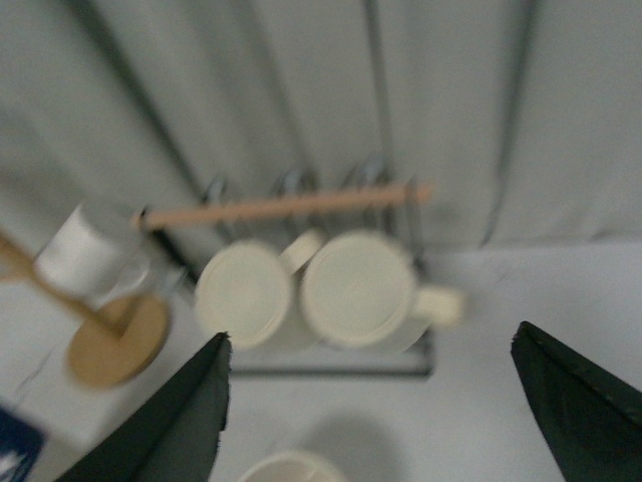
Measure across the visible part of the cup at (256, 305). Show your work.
Real size ≈ 7.3 cm
Edges: (254, 348), (261, 241)
Size in pixels = √((261 − 254)² + (348 − 241)²) = 107 px
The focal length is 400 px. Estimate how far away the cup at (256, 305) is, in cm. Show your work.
Distance from the camera = focal length × real size / size in pixels = 400 × 7.3 / 107 = 27.3 cm
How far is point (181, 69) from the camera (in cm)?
26.6
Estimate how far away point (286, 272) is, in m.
0.269
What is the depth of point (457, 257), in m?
0.440
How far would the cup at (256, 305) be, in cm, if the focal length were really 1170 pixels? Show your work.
Distance from the camera = focal length × real size / size in pixels = 1170 × 7.3 / 107 = 79.8 cm
